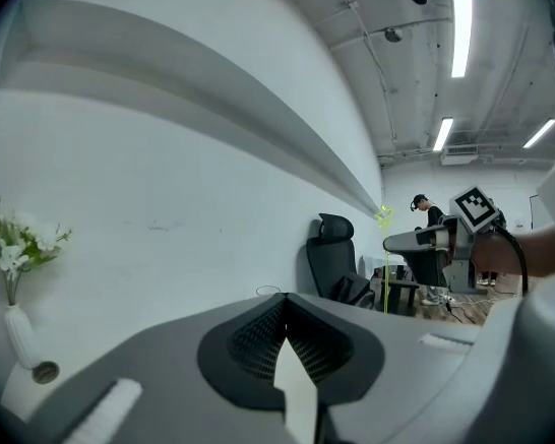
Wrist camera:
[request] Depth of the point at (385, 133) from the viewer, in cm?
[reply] 261.0 centimeters
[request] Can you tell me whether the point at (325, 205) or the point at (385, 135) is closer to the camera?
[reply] the point at (325, 205)
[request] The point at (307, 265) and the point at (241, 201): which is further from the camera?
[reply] the point at (307, 265)
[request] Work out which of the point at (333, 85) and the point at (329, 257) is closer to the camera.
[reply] the point at (329, 257)
